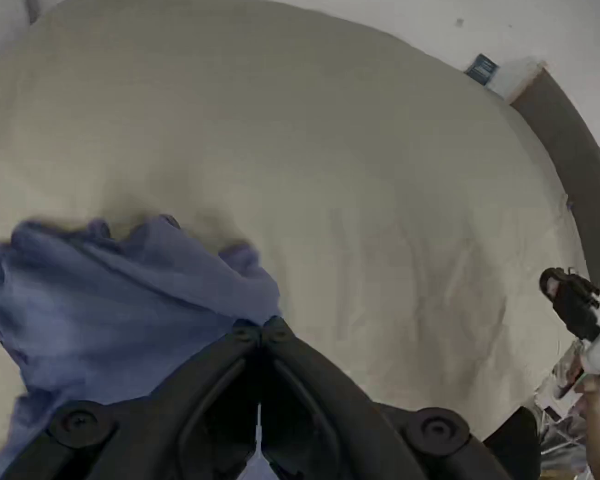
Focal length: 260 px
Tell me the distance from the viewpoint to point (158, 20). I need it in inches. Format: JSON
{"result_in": 15.2}
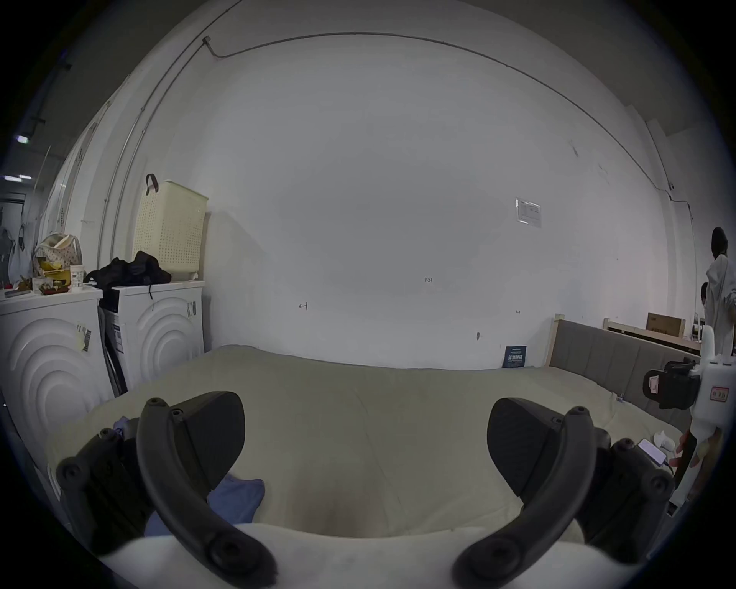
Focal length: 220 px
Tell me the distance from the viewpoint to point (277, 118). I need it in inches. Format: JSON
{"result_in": 40.9}
